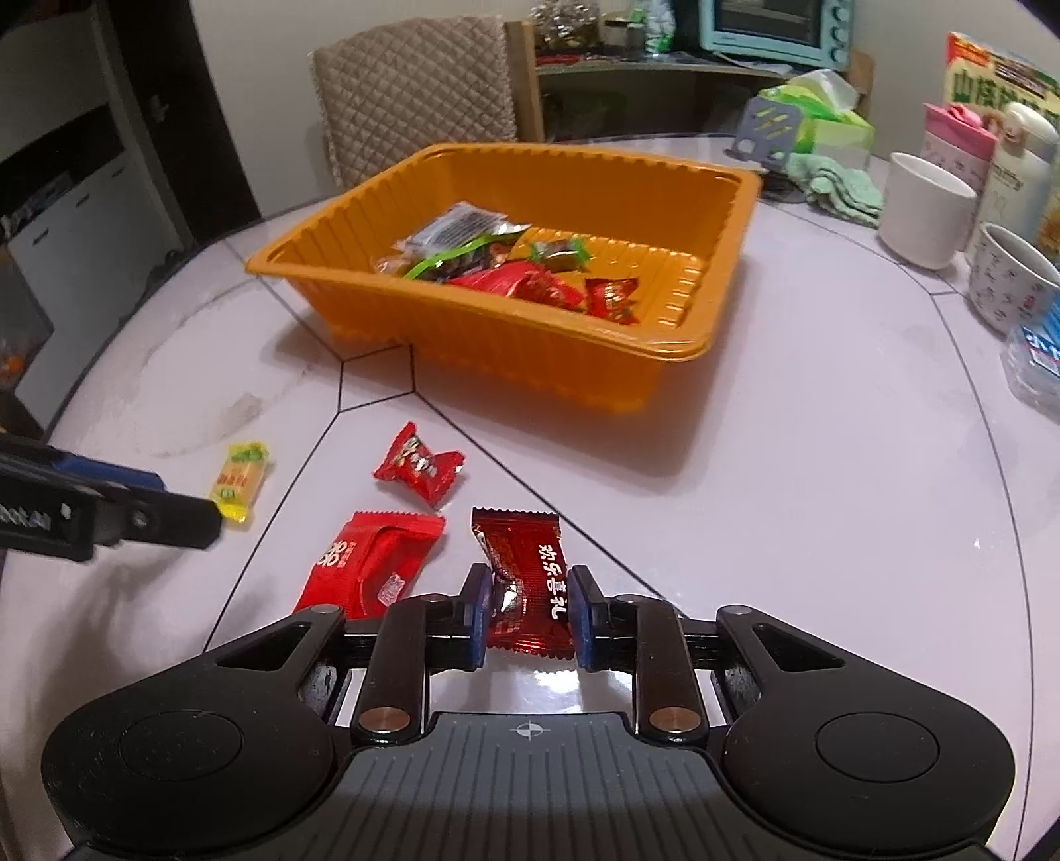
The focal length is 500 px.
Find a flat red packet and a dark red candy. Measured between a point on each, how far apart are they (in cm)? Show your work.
Flat red packet: pixel (371, 563), depth: about 17.3 cm
Dark red candy: pixel (527, 583), depth: about 14.2 cm
Offset in the image plane: about 5.8 cm
Depth offset = 17.3 - 14.2 = 3.1 cm
Total distance = sqrt(offset in the image plane^2 + depth offset^2) = sqrt(5.8^2 + 3.1^2) = 6.6 cm
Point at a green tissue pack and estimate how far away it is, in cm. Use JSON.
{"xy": [829, 113], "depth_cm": 37.4}
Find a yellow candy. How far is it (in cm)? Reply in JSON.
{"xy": [240, 481], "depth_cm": 22.1}
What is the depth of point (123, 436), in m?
0.280
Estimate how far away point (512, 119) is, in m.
0.919
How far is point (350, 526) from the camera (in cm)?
19.2
